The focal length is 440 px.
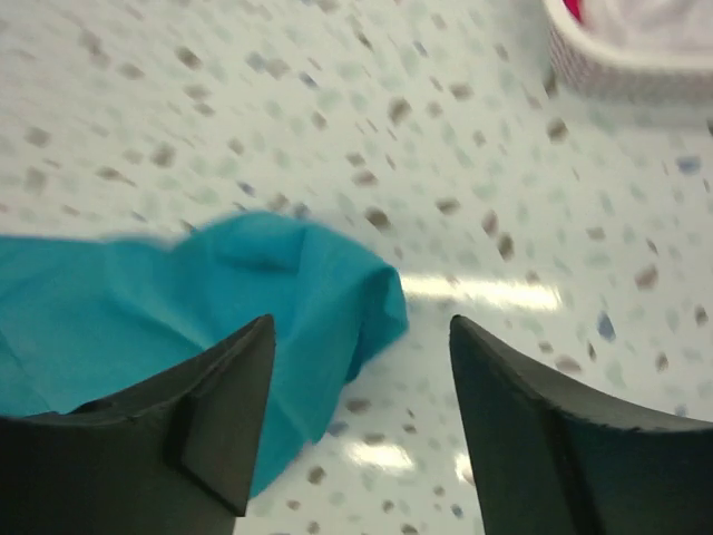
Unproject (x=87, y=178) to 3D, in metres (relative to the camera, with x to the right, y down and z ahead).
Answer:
(-0.274, -0.094, 0.427)

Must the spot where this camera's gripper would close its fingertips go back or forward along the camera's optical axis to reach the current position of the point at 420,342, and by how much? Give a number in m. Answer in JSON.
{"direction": "forward", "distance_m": 0.222}

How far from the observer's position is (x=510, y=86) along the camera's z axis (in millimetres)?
391

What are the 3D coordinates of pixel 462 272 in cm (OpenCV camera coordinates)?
(8.3, -0.2, 37.5)

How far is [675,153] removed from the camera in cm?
36.8

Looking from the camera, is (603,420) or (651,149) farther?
(651,149)

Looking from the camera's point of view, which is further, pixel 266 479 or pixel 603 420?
pixel 266 479

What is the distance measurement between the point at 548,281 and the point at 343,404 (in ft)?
0.66

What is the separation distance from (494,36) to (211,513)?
1.431 ft

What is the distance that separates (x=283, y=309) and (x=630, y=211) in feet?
0.99

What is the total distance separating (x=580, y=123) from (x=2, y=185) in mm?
559

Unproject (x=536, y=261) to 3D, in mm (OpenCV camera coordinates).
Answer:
(144, -11, 369)

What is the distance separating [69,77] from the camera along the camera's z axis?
1.458 ft

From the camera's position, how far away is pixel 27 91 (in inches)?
17.62

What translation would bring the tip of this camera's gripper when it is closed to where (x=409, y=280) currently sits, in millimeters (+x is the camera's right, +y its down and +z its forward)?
(39, -13, 230)

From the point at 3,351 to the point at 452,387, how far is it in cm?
41.3

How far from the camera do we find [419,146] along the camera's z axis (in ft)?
1.29

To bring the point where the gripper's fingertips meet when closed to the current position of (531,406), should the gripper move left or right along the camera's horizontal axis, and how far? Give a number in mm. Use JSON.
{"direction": "right", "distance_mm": 31}

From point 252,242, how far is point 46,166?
0.25m

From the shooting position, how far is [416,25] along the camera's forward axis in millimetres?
409

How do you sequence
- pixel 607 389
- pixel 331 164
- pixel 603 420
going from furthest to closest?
pixel 331 164
pixel 607 389
pixel 603 420

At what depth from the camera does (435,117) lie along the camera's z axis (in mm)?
395

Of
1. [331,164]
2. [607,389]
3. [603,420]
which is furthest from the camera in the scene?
[331,164]

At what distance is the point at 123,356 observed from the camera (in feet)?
1.29

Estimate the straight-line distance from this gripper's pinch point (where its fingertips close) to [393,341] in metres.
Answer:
0.23

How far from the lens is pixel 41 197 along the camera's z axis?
1.410 ft

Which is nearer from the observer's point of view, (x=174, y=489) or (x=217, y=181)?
(x=174, y=489)
